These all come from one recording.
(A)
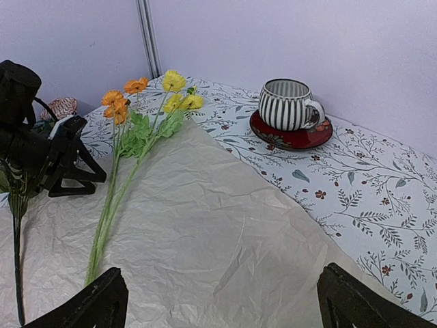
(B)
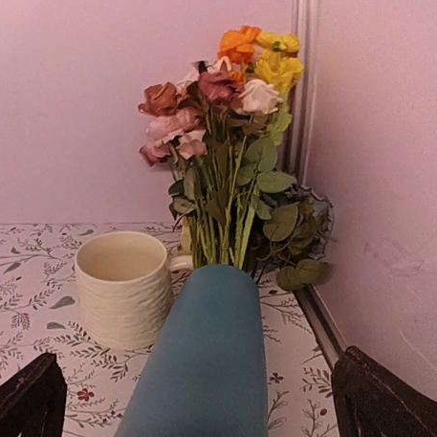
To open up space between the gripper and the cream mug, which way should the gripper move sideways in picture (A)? left
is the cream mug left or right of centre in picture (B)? left
